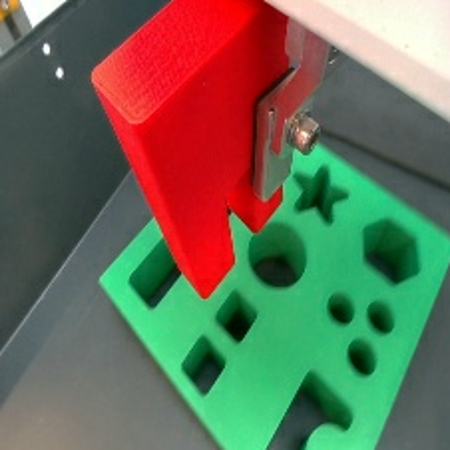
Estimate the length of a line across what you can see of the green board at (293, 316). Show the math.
Physical span ≈ 24.3 cm
Opposite edges: (184, 400), (422, 219)
Apparent span = sqrt((422 - 184)^2 + (400 - 219)^2) = 299 px
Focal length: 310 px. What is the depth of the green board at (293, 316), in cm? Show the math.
Depth = focal length * physical span / apparent span = 310 * 24.3 / 299 = 25.2 cm
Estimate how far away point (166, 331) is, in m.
0.25
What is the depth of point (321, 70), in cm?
10.8
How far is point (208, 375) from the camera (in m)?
0.28
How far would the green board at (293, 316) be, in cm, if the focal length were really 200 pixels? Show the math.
Depth = focal length * physical span / apparent span = 200 * 24.3 / 299 = 16.3 cm
